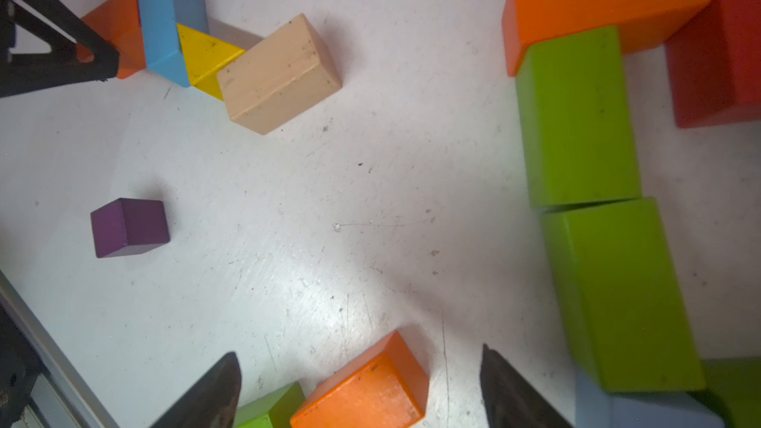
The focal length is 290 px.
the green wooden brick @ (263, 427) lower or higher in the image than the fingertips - lower
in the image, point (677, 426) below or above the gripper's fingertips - below
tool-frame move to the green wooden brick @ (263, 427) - 51 millimetres left, 71 millimetres down and 20 millimetres forward
